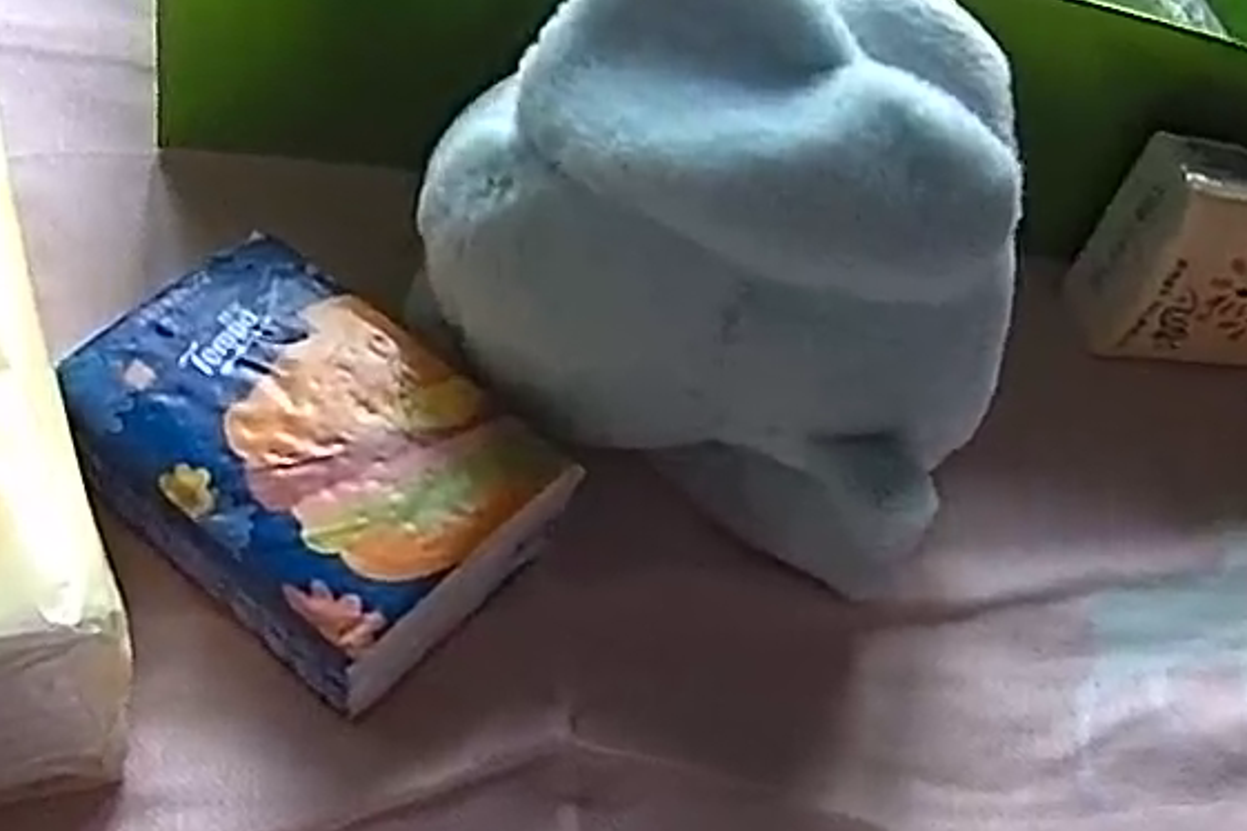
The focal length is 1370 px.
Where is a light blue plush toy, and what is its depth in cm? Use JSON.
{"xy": [719, 229], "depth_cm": 18.6}
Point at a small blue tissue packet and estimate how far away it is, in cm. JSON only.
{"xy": [312, 461], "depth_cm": 20.2}
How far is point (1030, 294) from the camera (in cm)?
29.9
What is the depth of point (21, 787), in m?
0.18
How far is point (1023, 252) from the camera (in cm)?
30.6
